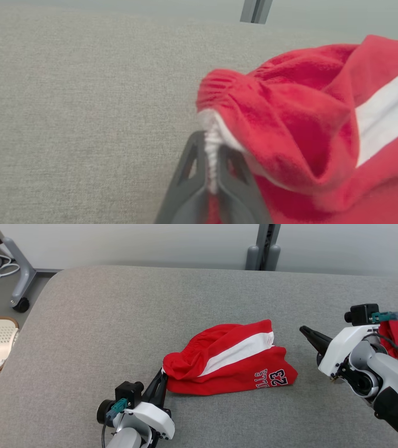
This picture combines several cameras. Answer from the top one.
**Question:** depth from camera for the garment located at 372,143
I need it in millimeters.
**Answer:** Roughly 153mm.

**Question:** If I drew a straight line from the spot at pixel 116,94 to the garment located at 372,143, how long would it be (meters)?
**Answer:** Roughly 0.178m.

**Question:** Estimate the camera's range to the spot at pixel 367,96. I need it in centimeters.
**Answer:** Roughly 16.2cm.

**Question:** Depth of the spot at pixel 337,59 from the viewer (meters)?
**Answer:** Roughly 0.181m.

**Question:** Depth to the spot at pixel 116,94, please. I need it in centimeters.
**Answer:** Roughly 23.0cm.

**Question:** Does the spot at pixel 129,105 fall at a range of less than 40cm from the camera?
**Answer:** Yes.

